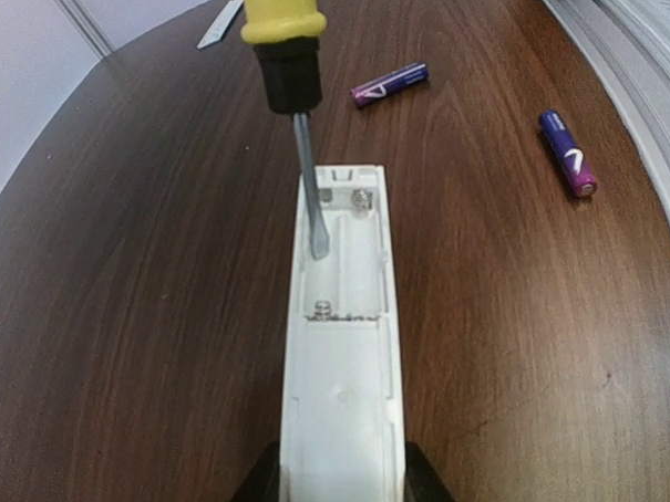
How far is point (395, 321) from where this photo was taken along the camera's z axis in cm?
9.5

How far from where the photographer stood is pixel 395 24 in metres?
0.230

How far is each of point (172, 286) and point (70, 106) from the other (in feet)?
1.753

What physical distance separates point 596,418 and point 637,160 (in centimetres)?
10.7

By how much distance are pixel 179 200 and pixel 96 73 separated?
0.545 metres

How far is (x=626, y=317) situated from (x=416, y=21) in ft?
0.750

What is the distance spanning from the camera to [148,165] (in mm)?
235

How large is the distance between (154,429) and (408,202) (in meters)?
0.137

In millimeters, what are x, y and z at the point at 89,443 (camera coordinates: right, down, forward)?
(-115, 89, 131)

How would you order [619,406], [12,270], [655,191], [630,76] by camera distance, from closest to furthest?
[619,406] → [655,191] → [630,76] → [12,270]

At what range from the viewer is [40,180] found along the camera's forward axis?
336 millimetres

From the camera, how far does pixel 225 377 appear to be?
0.128m

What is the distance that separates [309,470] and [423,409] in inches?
1.68

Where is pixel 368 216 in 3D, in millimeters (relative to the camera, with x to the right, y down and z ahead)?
(11, -12, 123)

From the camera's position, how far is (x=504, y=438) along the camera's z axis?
0.089 m

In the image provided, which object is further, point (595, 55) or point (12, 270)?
point (12, 270)

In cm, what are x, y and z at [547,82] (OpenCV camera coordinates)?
(10.7, -8.7, 15.6)

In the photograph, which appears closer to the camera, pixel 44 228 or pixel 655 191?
pixel 655 191

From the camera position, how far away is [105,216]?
22.2 cm

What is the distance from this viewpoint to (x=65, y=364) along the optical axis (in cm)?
16.3

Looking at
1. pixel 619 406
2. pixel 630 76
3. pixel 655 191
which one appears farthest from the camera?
pixel 630 76

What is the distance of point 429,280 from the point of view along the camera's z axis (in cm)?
12.3

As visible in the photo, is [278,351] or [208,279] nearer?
[278,351]
